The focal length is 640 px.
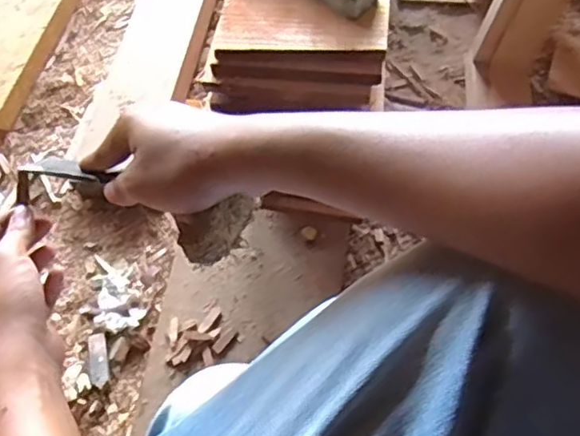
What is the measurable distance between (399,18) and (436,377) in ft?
3.841

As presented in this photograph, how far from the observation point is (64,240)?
111.7cm

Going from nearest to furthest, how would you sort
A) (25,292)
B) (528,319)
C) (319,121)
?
(528,319)
(319,121)
(25,292)

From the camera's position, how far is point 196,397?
1.510ft

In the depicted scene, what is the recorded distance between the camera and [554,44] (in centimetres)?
130.5

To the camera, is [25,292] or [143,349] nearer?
[25,292]

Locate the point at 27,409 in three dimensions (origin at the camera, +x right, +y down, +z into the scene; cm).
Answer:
(-15.2, 11.1, 36.7)

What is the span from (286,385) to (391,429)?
6.1 centimetres

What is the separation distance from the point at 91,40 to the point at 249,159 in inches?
44.92

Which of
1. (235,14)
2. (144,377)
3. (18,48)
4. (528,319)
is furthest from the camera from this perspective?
(18,48)

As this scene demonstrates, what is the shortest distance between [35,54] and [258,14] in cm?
70.0

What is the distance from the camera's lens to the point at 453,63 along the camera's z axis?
1296 mm

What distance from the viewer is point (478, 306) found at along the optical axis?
28.2cm

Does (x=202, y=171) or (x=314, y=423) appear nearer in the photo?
(x=314, y=423)

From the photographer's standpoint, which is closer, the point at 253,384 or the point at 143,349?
the point at 253,384

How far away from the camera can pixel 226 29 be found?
754 millimetres

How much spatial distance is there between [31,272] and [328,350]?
22.1cm

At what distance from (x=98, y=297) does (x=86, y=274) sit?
5.4 cm

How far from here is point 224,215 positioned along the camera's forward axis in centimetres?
38.7

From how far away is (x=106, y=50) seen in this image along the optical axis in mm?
1331

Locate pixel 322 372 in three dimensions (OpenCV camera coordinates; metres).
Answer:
(0.016, 0.075, 0.316)

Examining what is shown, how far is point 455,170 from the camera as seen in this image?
0.279 meters

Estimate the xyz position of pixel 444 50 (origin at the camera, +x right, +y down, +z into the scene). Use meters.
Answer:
(0.316, -0.345, 1.320)
